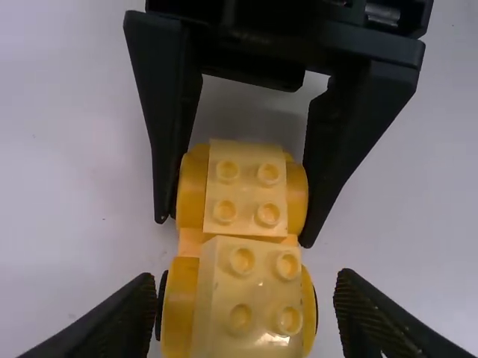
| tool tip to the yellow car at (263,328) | 0.013 meters |
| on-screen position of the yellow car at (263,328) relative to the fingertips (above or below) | below |
